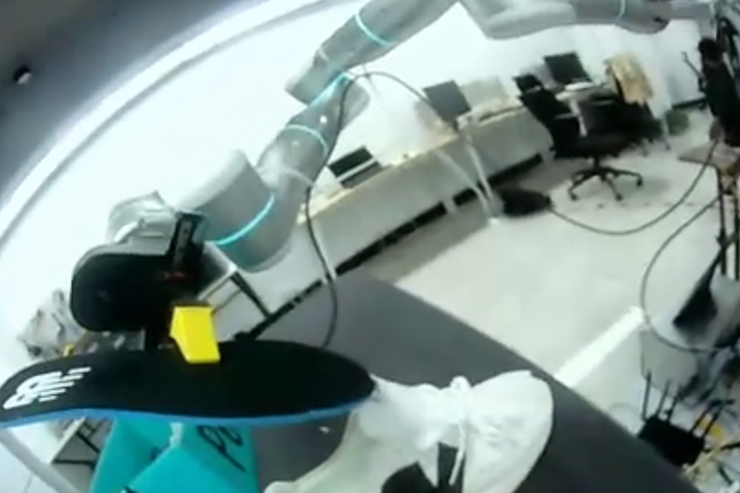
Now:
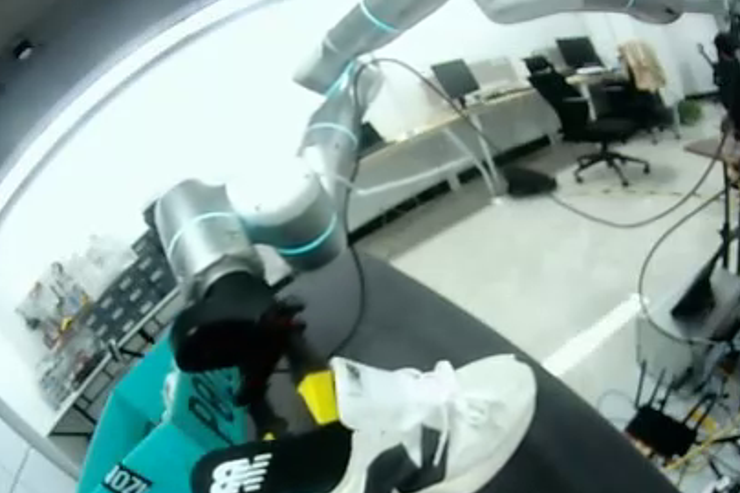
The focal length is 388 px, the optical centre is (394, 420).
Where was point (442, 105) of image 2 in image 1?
[436, 126]
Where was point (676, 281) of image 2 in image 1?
[677, 290]
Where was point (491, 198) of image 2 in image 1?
[488, 219]
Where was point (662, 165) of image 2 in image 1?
[654, 177]
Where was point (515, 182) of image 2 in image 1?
[511, 201]
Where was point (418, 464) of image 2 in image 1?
[434, 483]
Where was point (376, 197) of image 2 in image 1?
[374, 221]
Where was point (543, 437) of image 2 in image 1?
[562, 450]
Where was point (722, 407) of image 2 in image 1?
[729, 413]
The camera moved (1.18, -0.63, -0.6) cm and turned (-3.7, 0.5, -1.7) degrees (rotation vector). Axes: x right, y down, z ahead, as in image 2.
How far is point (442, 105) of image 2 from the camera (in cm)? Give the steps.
In image 1: (436, 126)
Lens distortion: too large to triangulate
Estimated depth: about 254.5 cm
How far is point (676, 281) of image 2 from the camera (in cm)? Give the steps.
In image 1: (677, 290)
Lens distortion: too large to triangulate
Estimated depth: about 136.1 cm
